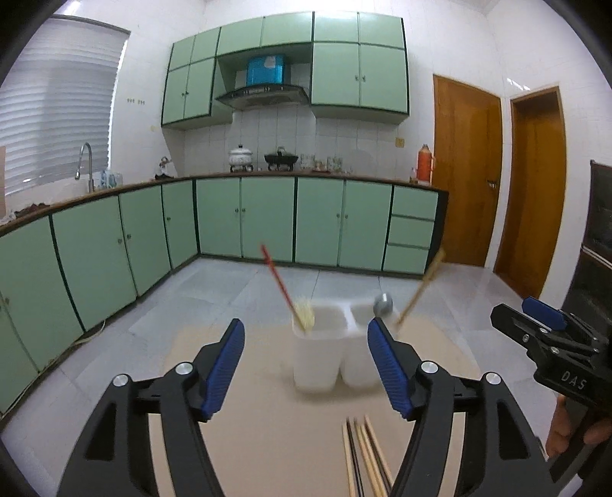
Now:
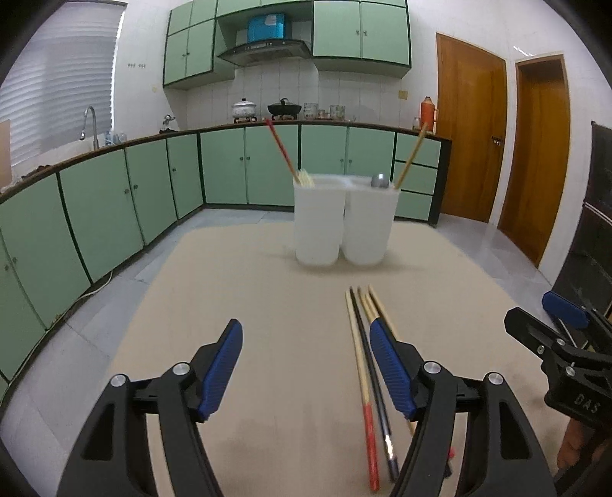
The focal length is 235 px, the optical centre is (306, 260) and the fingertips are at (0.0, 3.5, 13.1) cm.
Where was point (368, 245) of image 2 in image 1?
[366, 365]
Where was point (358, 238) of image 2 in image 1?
[356, 357]
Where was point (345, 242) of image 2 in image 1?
[343, 362]
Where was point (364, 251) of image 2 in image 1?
[362, 372]
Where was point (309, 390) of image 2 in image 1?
out of view
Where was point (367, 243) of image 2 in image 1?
[365, 363]
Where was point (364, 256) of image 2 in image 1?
[362, 378]
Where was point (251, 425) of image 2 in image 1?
out of view
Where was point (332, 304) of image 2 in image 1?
[328, 437]
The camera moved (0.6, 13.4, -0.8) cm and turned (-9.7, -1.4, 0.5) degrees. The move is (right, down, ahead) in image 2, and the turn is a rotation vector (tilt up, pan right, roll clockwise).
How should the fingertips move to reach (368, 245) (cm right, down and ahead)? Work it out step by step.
Match in image 1: (366, 365)
Lens distortion: too large to triangulate
Depth ≈ 34.6 cm
Right of the camera ≈ 9.5 cm
Down from the camera ≈ -2.3 cm
From the fingertips = (right, down, depth) - fingertips = (9.5, -2.3, 34.6) - (0.0, 3.5, 13.1) = (9.5, -5.8, 21.5) cm
Between the fingers? no
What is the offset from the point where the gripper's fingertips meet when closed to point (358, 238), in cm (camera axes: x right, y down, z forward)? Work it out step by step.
Match in image 1: (356, 357)
Lens distortion: too large to triangulate
Depth ≈ 34.1 cm
Right of the camera ≈ 7.7 cm
Down from the camera ≈ -3.3 cm
From the fingertips = (right, down, depth) - fingertips = (7.7, -3.3, 34.1) - (0.0, 3.5, 13.1) = (7.7, -6.8, 21.0) cm
Between the fingers? no
